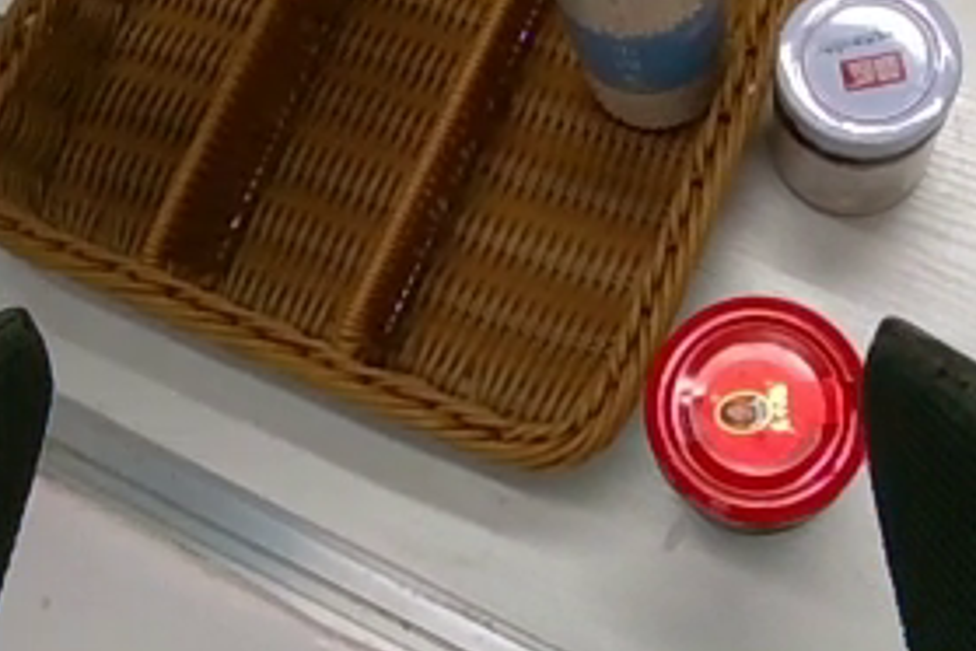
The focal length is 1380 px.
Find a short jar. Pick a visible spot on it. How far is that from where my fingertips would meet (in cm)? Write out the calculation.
Where the fingertips would meet: pixel (449, 345), depth ~ 14.9 cm
Short jar: pixel (869, 47), depth ~ 46.0 cm
Forward = object depth - fingertip depth = 46.0 - 14.9 = 31.1 cm
Right of the fingertips ~ 12.7 cm
Down from the fingertips ~ -6.5 cm
Straight-line distance = sqrt(forward**2 + right**2 + down**2) = sqrt(31.1**2 + 12.7**2 + (-6.5)**2) = 34.2 cm
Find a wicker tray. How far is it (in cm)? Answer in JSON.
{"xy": [285, 110], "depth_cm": 57.6}
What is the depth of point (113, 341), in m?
0.579
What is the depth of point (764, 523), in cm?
38.9
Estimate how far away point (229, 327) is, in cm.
50.7
